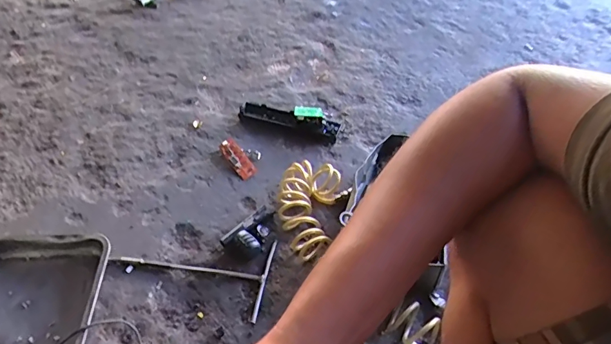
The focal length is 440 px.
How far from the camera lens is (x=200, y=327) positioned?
2.584ft

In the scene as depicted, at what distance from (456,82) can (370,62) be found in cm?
25.7

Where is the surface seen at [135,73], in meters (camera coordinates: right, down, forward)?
(-0.482, -0.279, 1.247)

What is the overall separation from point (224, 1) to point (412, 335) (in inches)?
49.26

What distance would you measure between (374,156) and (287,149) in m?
0.222

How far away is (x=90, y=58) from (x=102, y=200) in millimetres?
547

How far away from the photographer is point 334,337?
0.275 m

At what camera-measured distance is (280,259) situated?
87.7 centimetres

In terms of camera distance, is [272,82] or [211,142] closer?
[211,142]

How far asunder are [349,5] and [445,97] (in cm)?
54.0

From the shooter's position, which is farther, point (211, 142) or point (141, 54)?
point (141, 54)

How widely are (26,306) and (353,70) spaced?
986mm

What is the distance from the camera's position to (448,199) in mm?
315

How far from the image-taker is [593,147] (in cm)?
26.1

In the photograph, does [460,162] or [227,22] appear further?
[227,22]

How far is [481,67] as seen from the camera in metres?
1.370

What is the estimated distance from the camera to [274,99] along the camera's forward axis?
3.929ft

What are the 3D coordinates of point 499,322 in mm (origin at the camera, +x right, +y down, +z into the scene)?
(146, 113, 331)

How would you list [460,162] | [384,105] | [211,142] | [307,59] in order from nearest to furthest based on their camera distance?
[460,162]
[211,142]
[384,105]
[307,59]

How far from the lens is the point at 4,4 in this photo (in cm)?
146.3

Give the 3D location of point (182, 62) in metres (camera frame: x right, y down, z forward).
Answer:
(-0.363, -0.323, 1.292)

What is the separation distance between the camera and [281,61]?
130.2 cm

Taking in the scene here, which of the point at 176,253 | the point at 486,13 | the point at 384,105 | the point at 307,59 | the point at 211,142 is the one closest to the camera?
the point at 176,253
